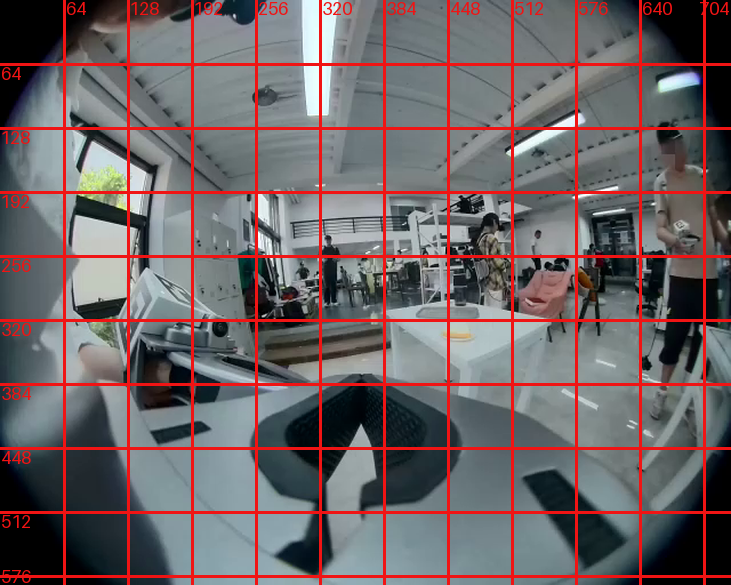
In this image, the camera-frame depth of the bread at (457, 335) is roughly 0.62 m.
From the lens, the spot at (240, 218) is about 2.92 m away.
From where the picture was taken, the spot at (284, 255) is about 5.35 m away.
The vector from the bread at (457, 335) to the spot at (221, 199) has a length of 3.55 m.
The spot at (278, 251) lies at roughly 5.33 m from the camera.
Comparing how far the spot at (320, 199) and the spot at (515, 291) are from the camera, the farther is the spot at (320, 199).
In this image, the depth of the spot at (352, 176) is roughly 2.56 m.
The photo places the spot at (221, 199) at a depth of 2.17 m.
